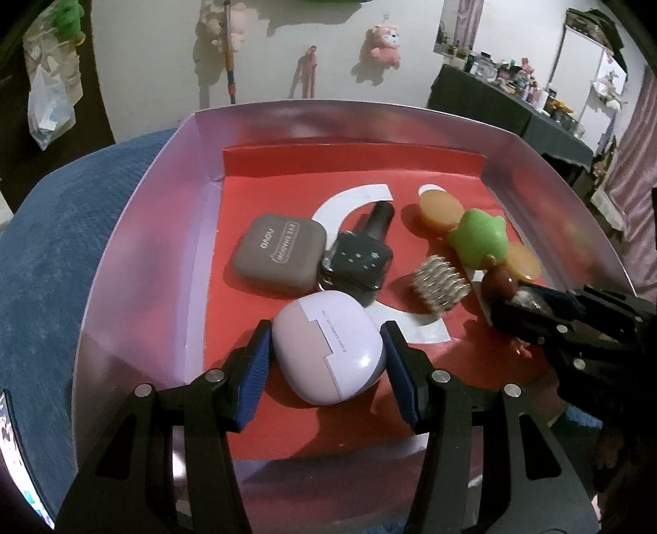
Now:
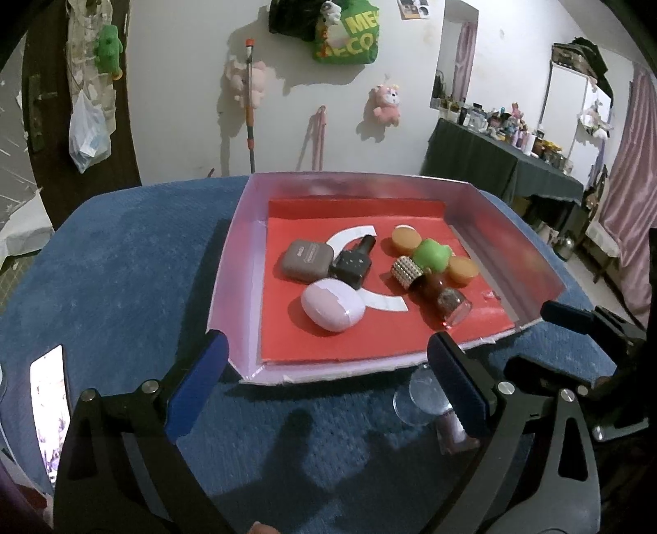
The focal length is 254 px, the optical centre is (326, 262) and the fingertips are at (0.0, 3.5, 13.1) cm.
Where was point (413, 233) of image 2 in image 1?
[449, 199]
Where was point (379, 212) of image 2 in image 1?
[393, 164]
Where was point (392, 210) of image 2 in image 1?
[412, 163]
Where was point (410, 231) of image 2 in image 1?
[444, 197]
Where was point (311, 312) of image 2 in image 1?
[285, 367]
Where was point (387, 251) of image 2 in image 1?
[411, 227]
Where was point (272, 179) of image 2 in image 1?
[227, 116]
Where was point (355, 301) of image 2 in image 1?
[365, 336]
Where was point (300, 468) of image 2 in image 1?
out of view
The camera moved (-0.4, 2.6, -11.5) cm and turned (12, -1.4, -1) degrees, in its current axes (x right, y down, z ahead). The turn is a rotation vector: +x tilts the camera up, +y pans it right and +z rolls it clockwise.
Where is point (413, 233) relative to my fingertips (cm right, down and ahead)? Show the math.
In image 1: (449, 199)
Lens distortion: too large to triangulate
Depth by eye: about 29.9 cm
Right of the camera: about 10.7 cm
Down from the camera: about -3.6 cm
From the fingertips = (right, down, depth) - fingertips = (10.7, -3.6, 29.9) - (0.0, 3.5, 13.1) = (10.7, -7.1, 16.8) cm
Between the fingers? no
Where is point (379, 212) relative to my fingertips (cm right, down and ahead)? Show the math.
In image 1: (393, 164)
Lens distortion: too large to triangulate
Depth by eye: about 33.9 cm
Right of the camera: about 7.3 cm
Down from the camera: about -6.9 cm
From the fingertips = (right, down, depth) - fingertips = (7.3, -6.9, 33.9) - (0.0, 3.5, 13.1) = (7.3, -10.4, 20.8) cm
Between the fingers? no
